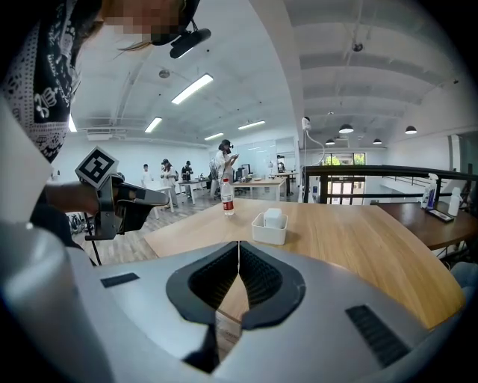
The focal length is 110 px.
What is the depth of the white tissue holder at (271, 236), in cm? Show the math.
Real span: about 12.4 cm
Edges: (251, 226), (286, 230)
Apparent span = sqrt((286 - 251)^2 + (230 - 226)^2) = 35 px
Distance from the camera = focal length * real span / apparent span = 110 * 12.4 / 35 = 39.0 cm
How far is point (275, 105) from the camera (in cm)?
394.8
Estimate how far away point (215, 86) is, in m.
2.78
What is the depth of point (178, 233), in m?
0.49
